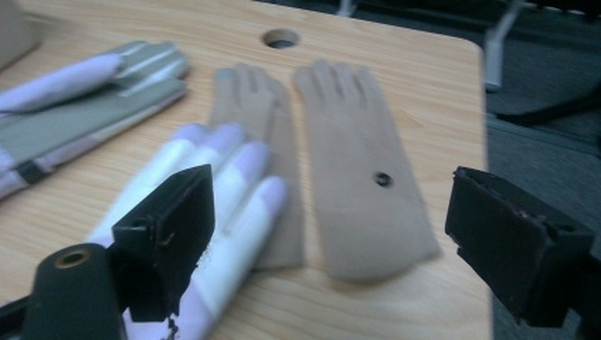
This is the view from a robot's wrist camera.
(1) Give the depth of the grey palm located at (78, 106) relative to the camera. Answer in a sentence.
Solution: The depth at the grey palm located at (78, 106) is 277 millimetres.
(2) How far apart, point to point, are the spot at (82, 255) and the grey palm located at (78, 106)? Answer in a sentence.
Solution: The actual distance between the spot at (82, 255) and the grey palm located at (78, 106) is close to 278 millimetres.
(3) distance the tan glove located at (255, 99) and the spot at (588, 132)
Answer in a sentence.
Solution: In the real scene, the tan glove located at (255, 99) and the spot at (588, 132) are separated by 1374 millimetres, point to point.
